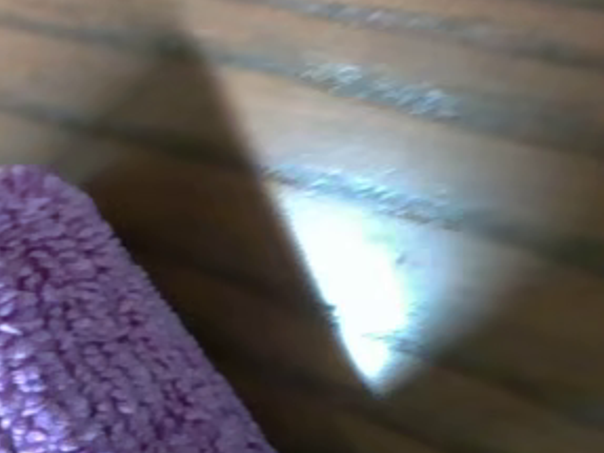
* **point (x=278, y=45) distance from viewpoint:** 8.1 cm
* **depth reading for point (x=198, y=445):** 8.7 cm
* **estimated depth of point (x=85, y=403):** 8.3 cm
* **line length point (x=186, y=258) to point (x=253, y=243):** 1.1 cm
